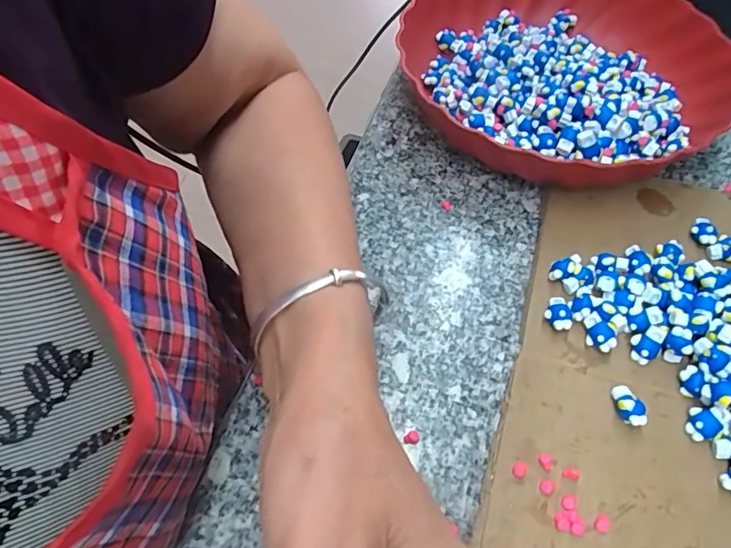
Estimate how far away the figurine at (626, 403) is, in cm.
26.3
